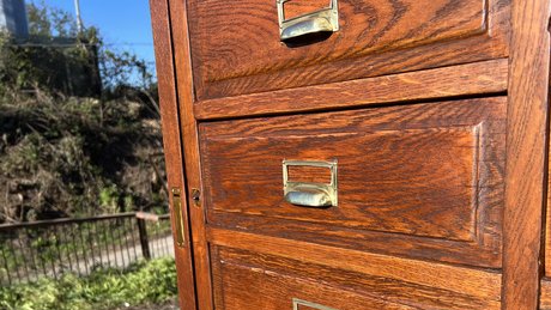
**Question:** How long is the wooden drawer front at (374, 175) from one end to the other? Answer in mm.
**Answer:** 325 millimeters

**Question:** distance from the wooden drawer front at (374, 175) to the brass drawer pull at (310, 189)? Answer in mm.
**Answer:** 91 millimeters

**Question:** In this image, is the brass drawer pull at (310, 189) narrower than 150 millimeters? (Y/N)
**Answer:** Y

